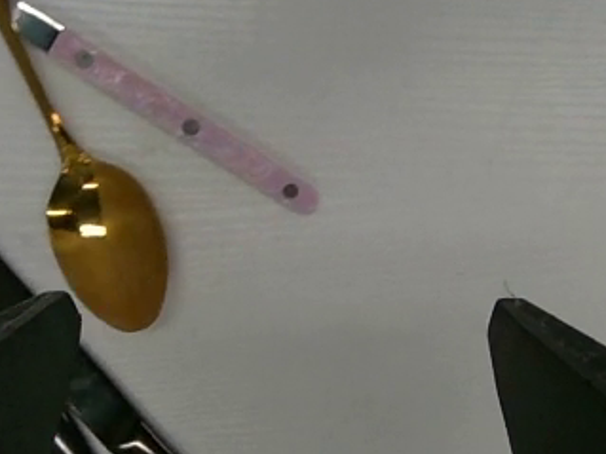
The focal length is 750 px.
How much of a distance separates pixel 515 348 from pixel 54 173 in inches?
8.17

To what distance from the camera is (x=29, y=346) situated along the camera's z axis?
125 millimetres

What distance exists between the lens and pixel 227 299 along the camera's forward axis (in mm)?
304

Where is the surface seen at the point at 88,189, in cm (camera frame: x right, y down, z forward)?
(-7.9, -1.4, 27.3)

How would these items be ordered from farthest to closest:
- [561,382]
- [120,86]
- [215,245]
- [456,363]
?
1. [456,363]
2. [215,245]
3. [120,86]
4. [561,382]

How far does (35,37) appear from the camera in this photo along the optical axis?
27.5 centimetres

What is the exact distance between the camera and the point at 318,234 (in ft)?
1.00

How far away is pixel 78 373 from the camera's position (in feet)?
0.98

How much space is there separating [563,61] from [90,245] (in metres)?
0.20

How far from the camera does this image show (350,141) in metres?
0.30

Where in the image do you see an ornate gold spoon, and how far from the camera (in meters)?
(101,245), 0.271 meters

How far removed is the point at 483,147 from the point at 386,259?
0.06 m

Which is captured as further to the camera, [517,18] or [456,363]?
[456,363]

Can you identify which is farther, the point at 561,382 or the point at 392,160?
the point at 392,160

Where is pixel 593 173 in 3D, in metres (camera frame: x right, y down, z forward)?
(0.124, -0.023, 0.315)

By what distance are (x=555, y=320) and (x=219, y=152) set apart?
0.612 ft

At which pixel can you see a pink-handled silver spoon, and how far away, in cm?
[160, 109], 28.3 cm

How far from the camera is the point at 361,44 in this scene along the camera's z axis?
294 mm

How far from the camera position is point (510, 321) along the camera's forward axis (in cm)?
13.9
